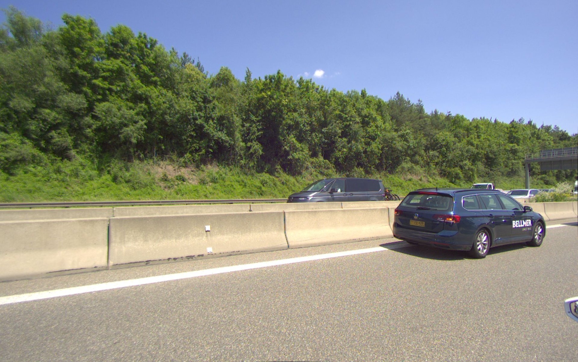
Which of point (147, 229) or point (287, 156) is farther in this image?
point (287, 156)

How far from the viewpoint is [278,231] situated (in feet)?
22.2

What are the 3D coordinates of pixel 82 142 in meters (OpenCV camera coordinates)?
(-20.87, -3.93, 29.68)

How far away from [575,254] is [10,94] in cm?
3834

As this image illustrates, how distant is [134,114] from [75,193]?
916 centimetres

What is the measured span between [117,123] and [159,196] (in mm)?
8139

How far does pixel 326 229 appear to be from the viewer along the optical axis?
296 inches

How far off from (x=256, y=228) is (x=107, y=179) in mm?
26445

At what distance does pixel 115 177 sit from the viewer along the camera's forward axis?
93.3 feet

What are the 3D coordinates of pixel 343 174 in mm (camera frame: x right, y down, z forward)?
(8107, -1349, 45834)

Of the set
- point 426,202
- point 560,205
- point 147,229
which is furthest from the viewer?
point 560,205

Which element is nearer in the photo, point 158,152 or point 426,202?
point 426,202

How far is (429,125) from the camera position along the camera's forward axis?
199 feet

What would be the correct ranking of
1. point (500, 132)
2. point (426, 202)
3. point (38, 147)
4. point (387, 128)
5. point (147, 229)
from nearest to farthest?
1. point (147, 229)
2. point (426, 202)
3. point (38, 147)
4. point (387, 128)
5. point (500, 132)

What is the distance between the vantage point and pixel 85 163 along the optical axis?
93.8ft

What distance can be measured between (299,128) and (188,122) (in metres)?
15.0

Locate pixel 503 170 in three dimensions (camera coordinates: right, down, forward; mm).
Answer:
(52858, -2999, 73883)

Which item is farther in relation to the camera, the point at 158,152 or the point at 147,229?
the point at 158,152

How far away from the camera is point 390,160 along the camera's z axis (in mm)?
53137

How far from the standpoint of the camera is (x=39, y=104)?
28163 mm

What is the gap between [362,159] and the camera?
1951 inches

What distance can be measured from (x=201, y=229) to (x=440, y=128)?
66.9 metres

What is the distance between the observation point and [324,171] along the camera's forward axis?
4475 centimetres
